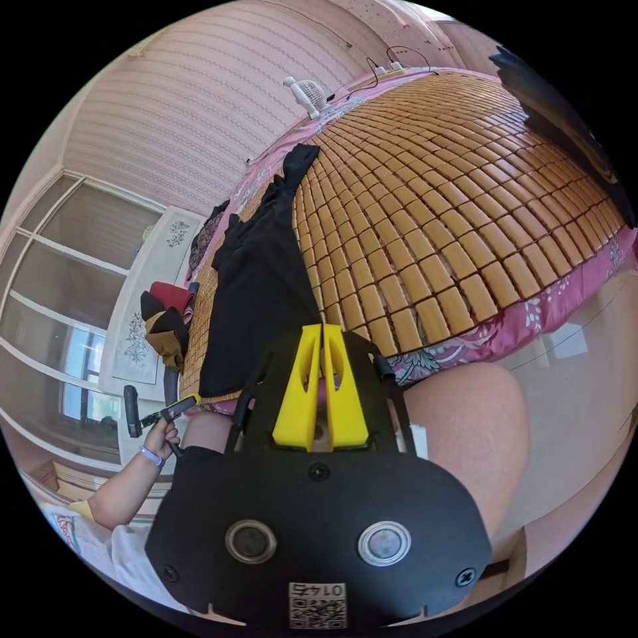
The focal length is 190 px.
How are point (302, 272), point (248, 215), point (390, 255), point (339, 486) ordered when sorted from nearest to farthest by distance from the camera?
point (339, 486)
point (390, 255)
point (302, 272)
point (248, 215)

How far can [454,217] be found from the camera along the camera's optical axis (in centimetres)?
18.5

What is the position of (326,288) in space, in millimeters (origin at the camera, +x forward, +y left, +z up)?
(308, -16, 62)

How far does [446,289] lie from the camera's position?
18.3 centimetres

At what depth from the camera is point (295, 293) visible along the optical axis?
0.349m

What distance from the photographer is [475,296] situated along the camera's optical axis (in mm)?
158

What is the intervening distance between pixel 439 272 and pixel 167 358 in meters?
1.340

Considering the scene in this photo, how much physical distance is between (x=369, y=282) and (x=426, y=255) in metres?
0.086

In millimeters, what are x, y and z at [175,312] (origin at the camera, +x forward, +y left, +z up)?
(921, 847, 75)

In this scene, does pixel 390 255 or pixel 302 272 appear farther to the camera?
pixel 302 272

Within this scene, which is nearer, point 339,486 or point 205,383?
point 339,486

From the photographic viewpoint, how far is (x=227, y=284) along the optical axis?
0.620 m

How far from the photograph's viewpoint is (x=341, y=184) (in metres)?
0.360

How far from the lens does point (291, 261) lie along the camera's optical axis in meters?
0.384

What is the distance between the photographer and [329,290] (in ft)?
0.986

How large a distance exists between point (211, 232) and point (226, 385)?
1.547m

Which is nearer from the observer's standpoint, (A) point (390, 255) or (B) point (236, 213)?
(A) point (390, 255)

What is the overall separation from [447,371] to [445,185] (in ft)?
0.902

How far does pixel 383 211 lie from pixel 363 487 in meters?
0.342

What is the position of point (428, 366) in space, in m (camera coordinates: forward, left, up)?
(0.214, -0.144, -0.053)

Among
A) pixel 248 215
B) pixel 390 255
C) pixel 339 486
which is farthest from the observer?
pixel 248 215

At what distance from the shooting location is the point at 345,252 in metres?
0.305

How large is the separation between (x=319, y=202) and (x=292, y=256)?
0.525ft
